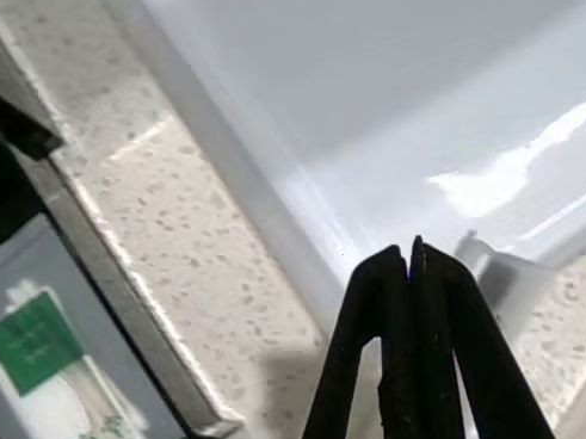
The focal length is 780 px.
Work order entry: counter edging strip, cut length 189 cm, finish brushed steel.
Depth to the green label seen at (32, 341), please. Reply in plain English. From the viewpoint of this photo, the green label seen at (32, 341) is 28.7cm away.
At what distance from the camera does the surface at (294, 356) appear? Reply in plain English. In this image, the depth of the surface at (294, 356) is roughly 29.3cm.
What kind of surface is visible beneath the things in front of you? A pale, speckled countertop
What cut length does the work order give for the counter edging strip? The work order gives a cut length of 189 cm.
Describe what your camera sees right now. Your black gripper fingers reach in from the bottom of the view, over a shiny white tray-like object on a pale speckled surface. At the lower left, past a metallic-looking edge, there is a grey area holding something white with a green patch. The image is somewhat blurry, and bright light reflects off the white object.
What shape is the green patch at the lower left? Roughly rectangular
